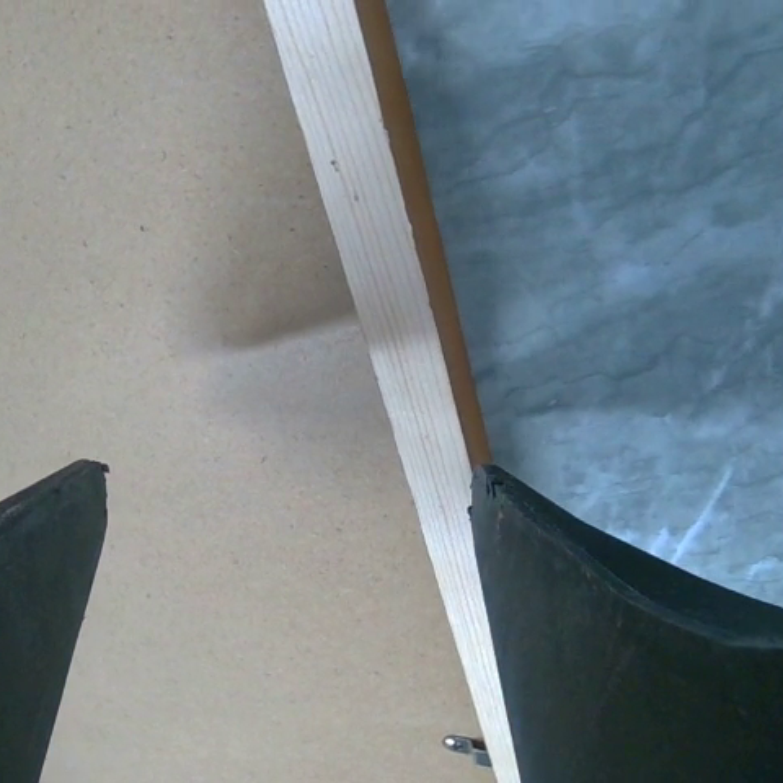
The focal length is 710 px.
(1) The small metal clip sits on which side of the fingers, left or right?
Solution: right
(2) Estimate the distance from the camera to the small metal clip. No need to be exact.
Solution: approximately 22 centimeters
